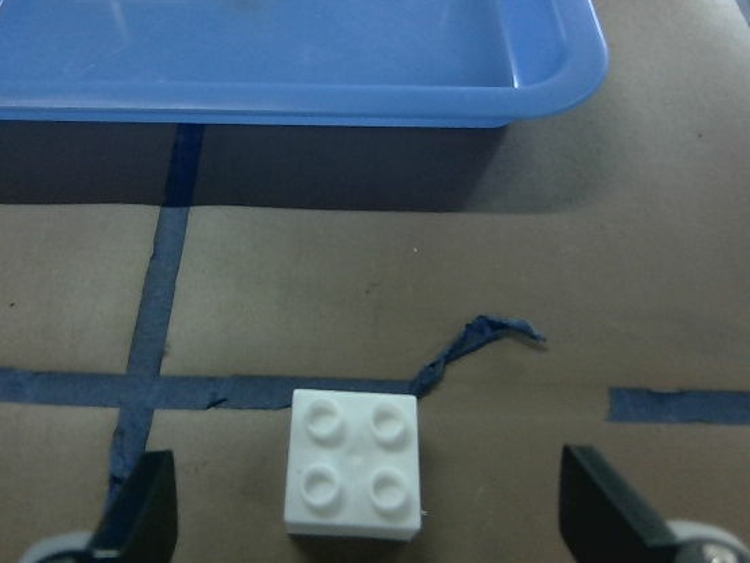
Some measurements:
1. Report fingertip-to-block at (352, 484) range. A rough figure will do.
I'd put it at 10 mm.
